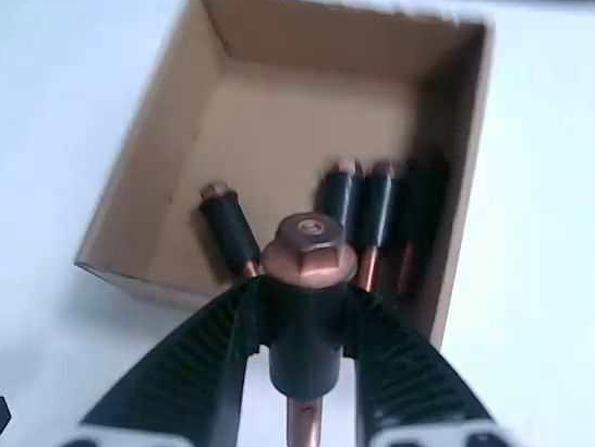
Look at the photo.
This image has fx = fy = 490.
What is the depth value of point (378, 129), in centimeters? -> The depth of point (378, 129) is 26.9 cm.
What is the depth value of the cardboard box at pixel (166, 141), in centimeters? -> The depth of the cardboard box at pixel (166, 141) is 25.3 cm.
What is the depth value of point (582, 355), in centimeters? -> The depth of point (582, 355) is 21.7 cm.
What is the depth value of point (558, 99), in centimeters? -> The depth of point (558, 99) is 26.5 cm.
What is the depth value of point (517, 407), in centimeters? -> The depth of point (517, 407) is 21.3 cm.
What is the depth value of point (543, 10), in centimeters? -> The depth of point (543, 10) is 28.7 cm.
